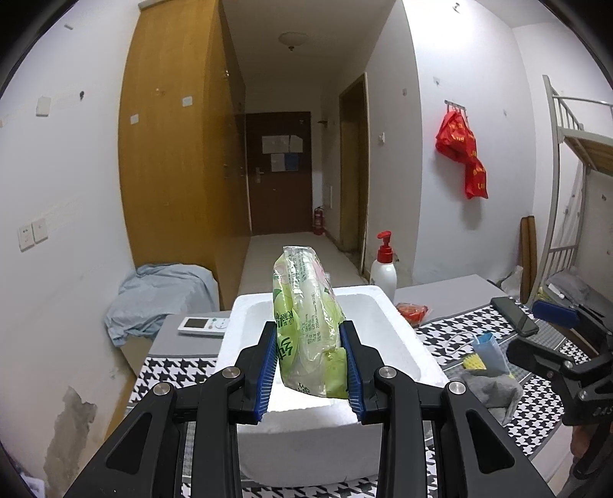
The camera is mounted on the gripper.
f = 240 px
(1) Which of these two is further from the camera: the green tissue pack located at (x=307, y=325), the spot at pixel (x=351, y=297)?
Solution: The spot at pixel (x=351, y=297) is more distant.
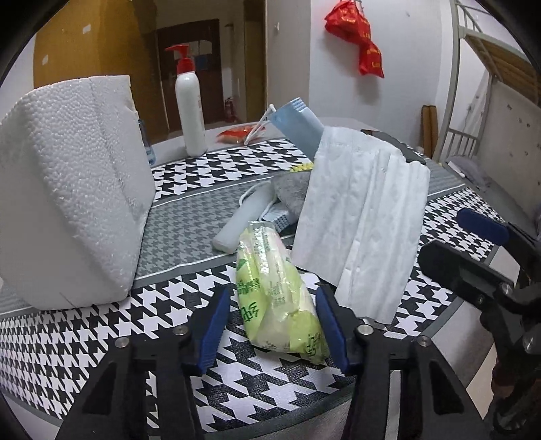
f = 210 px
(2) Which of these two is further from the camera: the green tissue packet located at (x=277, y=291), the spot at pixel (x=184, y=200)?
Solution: The spot at pixel (x=184, y=200) is more distant.
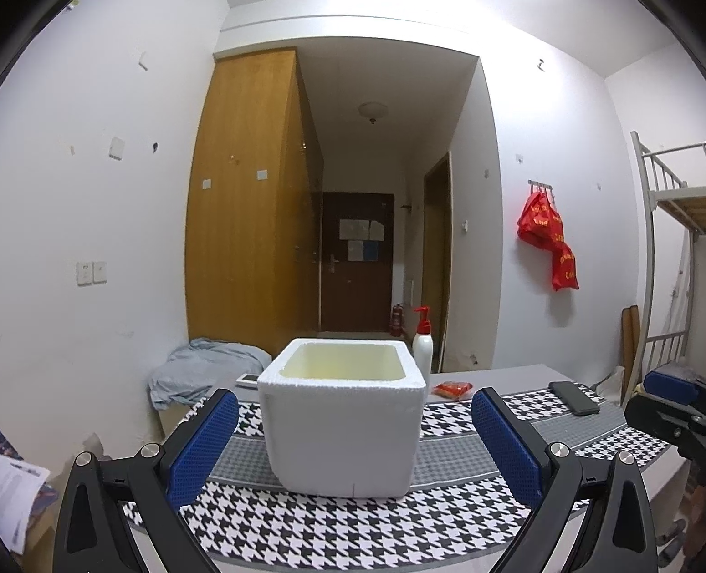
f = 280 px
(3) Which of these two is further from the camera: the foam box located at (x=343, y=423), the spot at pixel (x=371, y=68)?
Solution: The spot at pixel (x=371, y=68) is more distant.
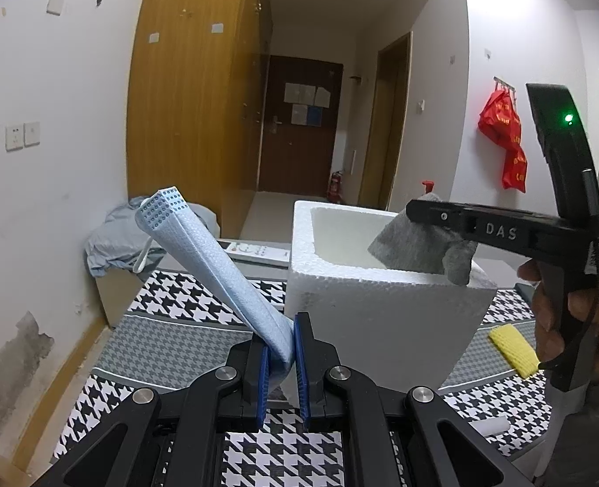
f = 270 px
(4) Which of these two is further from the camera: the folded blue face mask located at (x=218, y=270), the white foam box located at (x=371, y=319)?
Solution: The white foam box is more distant.
